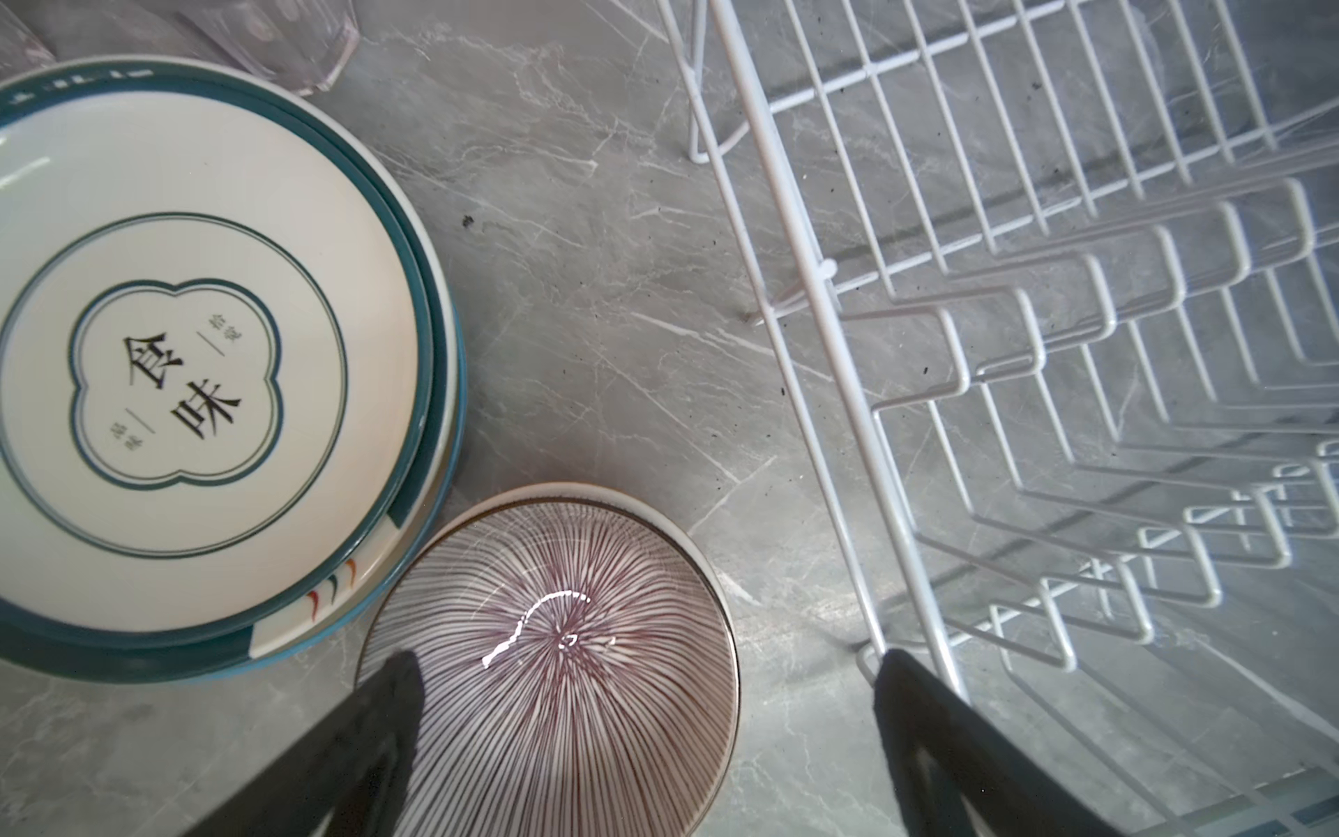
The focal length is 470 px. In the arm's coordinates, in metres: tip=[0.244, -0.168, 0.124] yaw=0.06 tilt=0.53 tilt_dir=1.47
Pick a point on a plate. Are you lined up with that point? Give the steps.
Plate: pixel (560, 617)
Where the gripper would land: (630, 579)
Gap right in the picture ≈ -0.024 m
Gap up in the picture ≈ -0.014 m
Picture right, in the arm's axes = (cos(yaw), sin(yaw)) = (cos(0.06), sin(0.06)) = (0.998, 0.060)
Picture up, in the arm's axes = (-sin(yaw), cos(yaw)) = (-0.060, 0.998)
Move = gap right · picture right + gap up · picture up = -0.024 · (0.998, 0.060) + (-0.014) · (-0.060, 0.998) = (-0.023, -0.015) m
Target = tip + move = (0.244, -0.168) + (-0.023, -0.015) = (0.221, -0.183) m
Length of the move = √((-0.023)² + (-0.015)²) = 0.027 m
Lined up (within 0.02 m)? 0.027 ≥ 0.02, so no
